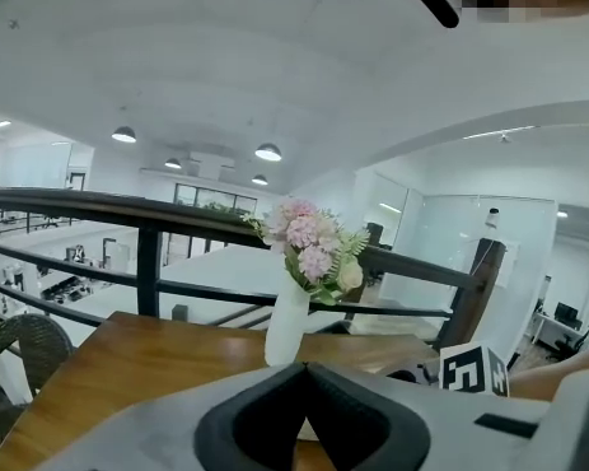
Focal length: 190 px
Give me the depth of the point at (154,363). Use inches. I'd say 10.3 in.
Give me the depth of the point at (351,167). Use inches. I'd say 118.2 in.
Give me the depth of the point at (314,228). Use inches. I'd say 10.1 in.
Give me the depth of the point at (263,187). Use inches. I'd say 256.5 in.
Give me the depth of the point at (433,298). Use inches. I'd say 103.3 in.
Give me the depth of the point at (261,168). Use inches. I'd say 244.2 in.
